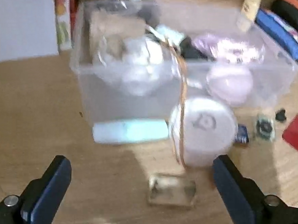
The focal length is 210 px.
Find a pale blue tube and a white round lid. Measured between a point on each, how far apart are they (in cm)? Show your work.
Pale blue tube: pixel (131, 132), depth ≈ 19.0 cm
White round lid: pixel (205, 132), depth ≈ 17.3 cm
Offset in the image plane ≈ 6.5 cm
Depth offset = 19.0 - 17.3 = 1.7 cm
Straight-line distance = sqrt(offset in the image plane^2 + depth offset^2) = sqrt(6.5^2 + 1.7^2) = 6.7 cm
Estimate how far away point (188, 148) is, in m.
0.164
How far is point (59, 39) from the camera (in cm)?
27.7
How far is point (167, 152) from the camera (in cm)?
19.3
